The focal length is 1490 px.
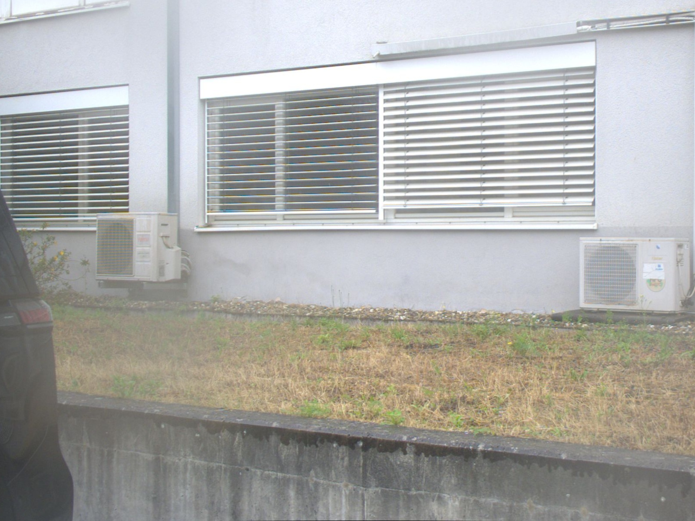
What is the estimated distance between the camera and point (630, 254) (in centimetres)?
1077

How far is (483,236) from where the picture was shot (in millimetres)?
12027

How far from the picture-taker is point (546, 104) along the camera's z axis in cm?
1177

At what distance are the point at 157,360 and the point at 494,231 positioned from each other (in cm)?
350

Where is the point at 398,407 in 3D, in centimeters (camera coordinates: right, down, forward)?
(23, 66, 677)

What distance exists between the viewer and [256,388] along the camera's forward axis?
24.9 ft

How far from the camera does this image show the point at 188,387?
7.25 m

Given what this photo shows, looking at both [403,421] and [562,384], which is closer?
[403,421]

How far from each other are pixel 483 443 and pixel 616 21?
624 cm

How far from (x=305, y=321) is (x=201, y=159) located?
2.91 m

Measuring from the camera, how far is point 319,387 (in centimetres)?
763

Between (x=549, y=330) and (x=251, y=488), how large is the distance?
5.00 meters

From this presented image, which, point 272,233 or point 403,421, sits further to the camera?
point 272,233

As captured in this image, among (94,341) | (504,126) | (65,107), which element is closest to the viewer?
(94,341)

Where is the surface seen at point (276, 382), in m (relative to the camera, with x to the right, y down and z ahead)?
(-0.38, 0.64, 7.88)

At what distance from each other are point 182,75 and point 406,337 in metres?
5.00

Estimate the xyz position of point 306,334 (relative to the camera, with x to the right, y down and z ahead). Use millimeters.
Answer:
(-298, 537, 10926)

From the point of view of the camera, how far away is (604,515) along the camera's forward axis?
506 centimetres

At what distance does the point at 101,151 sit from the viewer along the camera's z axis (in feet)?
50.4

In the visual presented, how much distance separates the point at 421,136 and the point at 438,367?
14.5 feet

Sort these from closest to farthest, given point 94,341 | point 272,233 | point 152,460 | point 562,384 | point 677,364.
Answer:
point 152,460, point 562,384, point 677,364, point 94,341, point 272,233

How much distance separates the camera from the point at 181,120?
14.3 meters

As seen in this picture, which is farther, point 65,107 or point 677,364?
point 65,107
